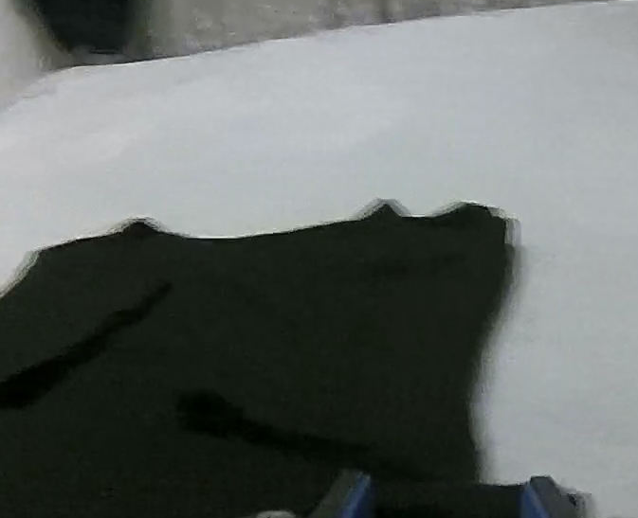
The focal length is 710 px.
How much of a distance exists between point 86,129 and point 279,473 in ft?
2.855

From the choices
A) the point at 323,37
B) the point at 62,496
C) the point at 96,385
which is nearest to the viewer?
the point at 62,496

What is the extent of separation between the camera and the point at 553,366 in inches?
10.36

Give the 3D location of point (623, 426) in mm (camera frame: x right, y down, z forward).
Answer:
(104, 58, 222)

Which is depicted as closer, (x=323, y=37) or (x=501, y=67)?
(x=501, y=67)

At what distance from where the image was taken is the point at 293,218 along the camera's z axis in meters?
0.477

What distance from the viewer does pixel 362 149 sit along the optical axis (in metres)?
0.586

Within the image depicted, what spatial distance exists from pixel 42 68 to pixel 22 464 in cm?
257.1

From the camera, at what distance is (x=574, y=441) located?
223 mm

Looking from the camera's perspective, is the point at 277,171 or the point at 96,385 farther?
the point at 277,171

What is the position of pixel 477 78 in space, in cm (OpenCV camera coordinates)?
(17.2, -20.6, 76.0)

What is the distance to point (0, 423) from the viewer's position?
0.314 meters

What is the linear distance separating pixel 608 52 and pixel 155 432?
74.6 centimetres

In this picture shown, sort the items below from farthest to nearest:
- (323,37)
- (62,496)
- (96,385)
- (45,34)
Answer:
(45,34)
(323,37)
(96,385)
(62,496)

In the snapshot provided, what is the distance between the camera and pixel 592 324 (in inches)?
11.17

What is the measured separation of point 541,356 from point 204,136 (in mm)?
564

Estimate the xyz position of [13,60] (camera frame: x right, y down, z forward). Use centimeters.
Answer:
(-115.4, -74.2, 237.9)

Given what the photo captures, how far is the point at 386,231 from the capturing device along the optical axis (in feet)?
1.288

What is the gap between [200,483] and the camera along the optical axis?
245mm

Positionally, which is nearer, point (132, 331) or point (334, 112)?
point (132, 331)

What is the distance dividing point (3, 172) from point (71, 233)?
39.6 cm

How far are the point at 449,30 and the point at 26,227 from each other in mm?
788

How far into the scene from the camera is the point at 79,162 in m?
0.805
